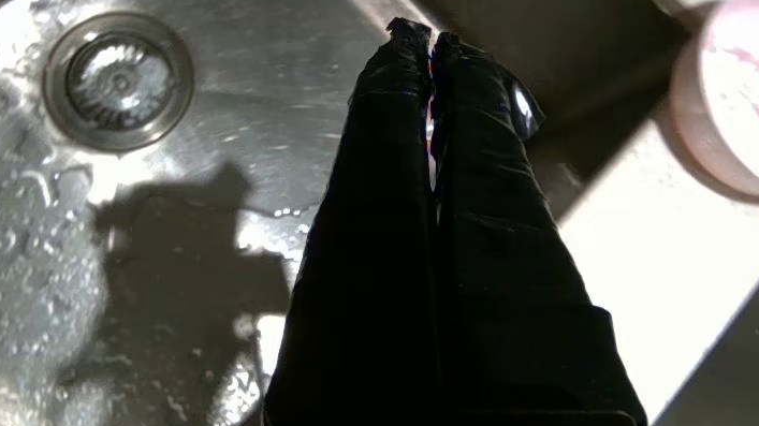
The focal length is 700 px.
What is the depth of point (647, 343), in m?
0.35
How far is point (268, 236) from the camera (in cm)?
54.6
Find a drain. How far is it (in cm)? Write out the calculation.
Location: (119, 69)
Endpoints: (45, 82), (192, 82)
Size in the image = 192 - 45 = 147 px
Physical size ≈ 11.1 cm
Distance from the camera = focal length × physical size / size in the image = 700 × 11.1 / 147 = 52.9 cm
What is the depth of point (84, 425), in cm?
48.9
